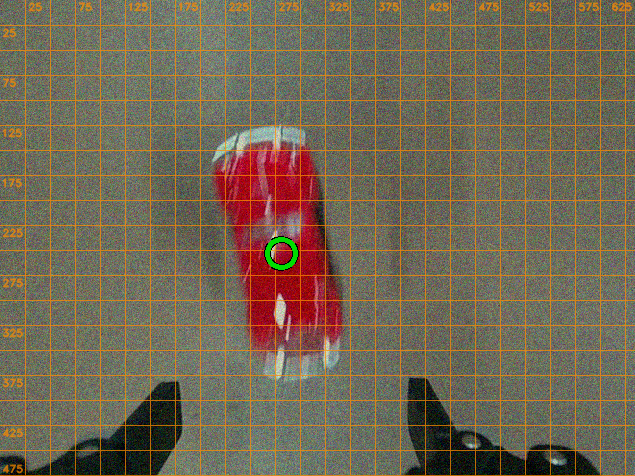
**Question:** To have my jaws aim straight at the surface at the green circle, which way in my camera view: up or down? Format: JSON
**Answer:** {"result": "up"}

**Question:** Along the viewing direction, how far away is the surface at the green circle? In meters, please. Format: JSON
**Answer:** {"result_m": 0.17}

